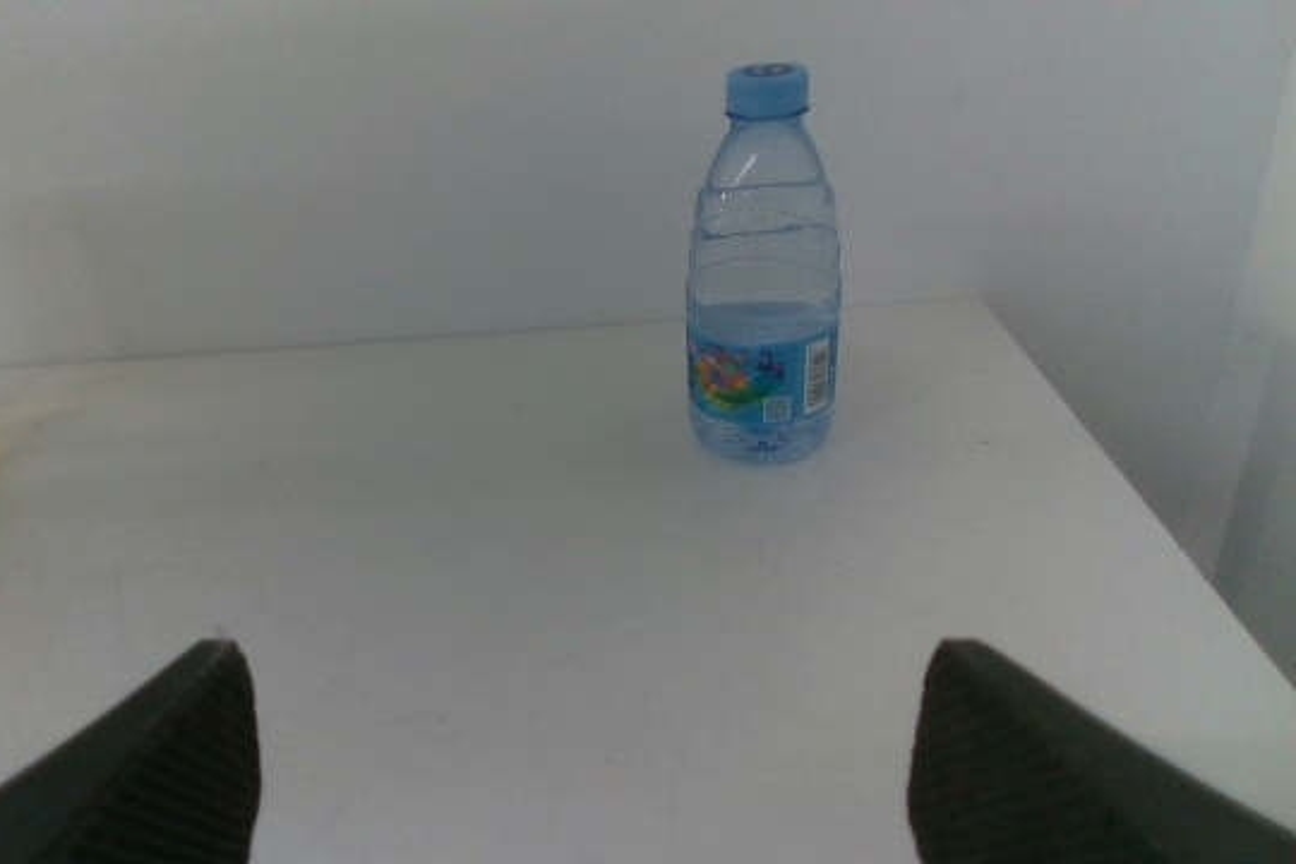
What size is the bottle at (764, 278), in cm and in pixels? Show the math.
Physical size ≈ 16.5 cm
Edges: (764, 66), (764, 462)
Size in pixels = 462 - 66 = 396 px
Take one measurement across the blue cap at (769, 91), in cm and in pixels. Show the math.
Physical size ≈ 3.0 cm
Edges: (728, 91), (807, 91)
Size in pixels = 807 - 728 = 79 px
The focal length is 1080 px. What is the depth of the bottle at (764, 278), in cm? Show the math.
Distance = focal length * physical size / size in pixels = 1080 * 16.5 / 396 = 45.0 cm
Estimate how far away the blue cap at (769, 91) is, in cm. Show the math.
Distance = focal length * physical size / size in pixels = 1080 * 3.0 / 79 = 41.0 cm
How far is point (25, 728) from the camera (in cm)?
37.5
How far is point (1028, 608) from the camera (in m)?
0.384
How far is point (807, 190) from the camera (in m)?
0.443
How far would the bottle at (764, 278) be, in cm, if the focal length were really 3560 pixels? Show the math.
Distance = focal length * physical size / size in pixels = 3560 * 16.5 / 396 = 148.3 cm
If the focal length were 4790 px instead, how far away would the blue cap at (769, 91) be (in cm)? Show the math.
Distance = focal length * physical size / size in pixels = 4790 * 3.0 / 79 = 181.9 cm
